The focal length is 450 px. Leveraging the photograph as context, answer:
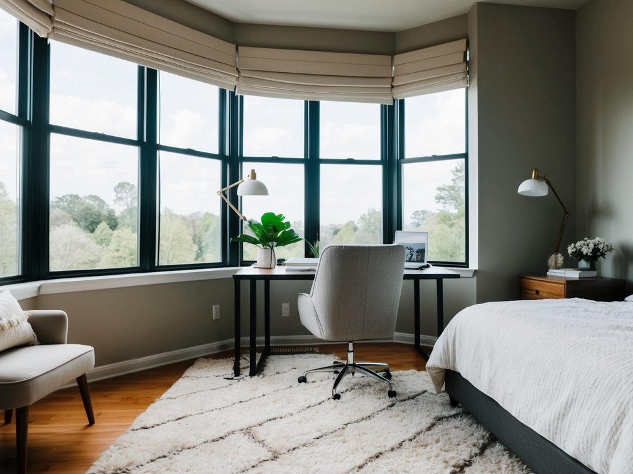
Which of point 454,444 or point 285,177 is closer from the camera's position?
point 454,444

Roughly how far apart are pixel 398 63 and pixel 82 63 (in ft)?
8.00

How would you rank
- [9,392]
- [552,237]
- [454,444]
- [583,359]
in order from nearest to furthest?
[583,359], [9,392], [454,444], [552,237]

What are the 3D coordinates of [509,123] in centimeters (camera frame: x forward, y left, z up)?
(347, -151, 89)

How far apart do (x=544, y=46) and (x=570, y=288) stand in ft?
6.37

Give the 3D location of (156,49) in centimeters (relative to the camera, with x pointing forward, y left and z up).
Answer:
(319, 114, 134)

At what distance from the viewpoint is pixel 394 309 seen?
2625 mm

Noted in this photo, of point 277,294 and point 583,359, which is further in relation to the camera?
point 277,294

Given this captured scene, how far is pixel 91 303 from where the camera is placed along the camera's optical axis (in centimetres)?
289

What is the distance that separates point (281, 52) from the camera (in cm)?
372

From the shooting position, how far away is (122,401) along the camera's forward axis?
8.45 ft

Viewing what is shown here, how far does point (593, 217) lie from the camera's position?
3388mm

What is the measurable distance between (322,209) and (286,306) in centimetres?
91

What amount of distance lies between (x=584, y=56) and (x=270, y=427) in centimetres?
353

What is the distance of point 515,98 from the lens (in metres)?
3.48

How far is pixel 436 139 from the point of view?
3.84 metres

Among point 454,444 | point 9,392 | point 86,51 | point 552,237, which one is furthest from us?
point 552,237

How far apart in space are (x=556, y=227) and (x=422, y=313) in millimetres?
1273

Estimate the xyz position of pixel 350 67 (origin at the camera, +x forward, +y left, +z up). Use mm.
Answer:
(3807, -293, 1453)

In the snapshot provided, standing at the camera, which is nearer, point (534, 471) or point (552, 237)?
point (534, 471)

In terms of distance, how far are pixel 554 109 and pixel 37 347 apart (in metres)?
3.82

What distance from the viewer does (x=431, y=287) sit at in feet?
12.4

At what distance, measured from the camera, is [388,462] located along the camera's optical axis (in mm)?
1836
